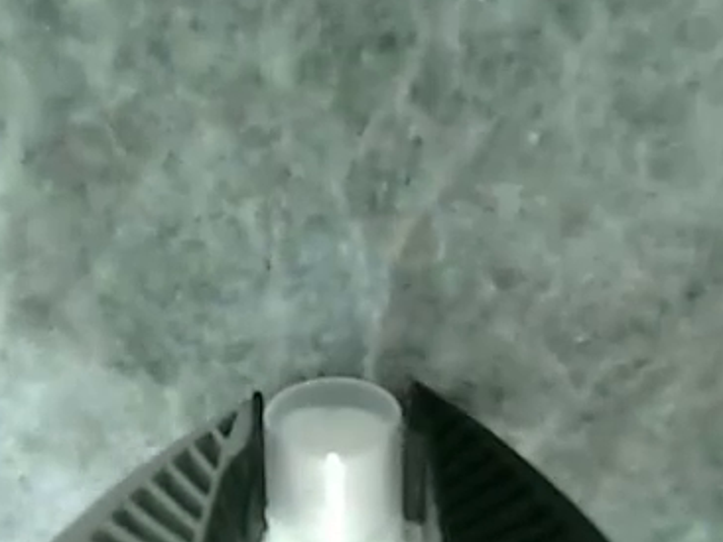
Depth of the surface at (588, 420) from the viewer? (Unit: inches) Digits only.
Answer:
5.0
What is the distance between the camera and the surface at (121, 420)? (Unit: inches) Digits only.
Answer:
4.9
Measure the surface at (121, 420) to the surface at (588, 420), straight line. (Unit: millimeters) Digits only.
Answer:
67
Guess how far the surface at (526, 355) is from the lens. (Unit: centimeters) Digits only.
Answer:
12.2
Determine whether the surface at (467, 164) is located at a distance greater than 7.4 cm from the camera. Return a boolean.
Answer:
True
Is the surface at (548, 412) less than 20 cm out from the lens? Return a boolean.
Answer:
True
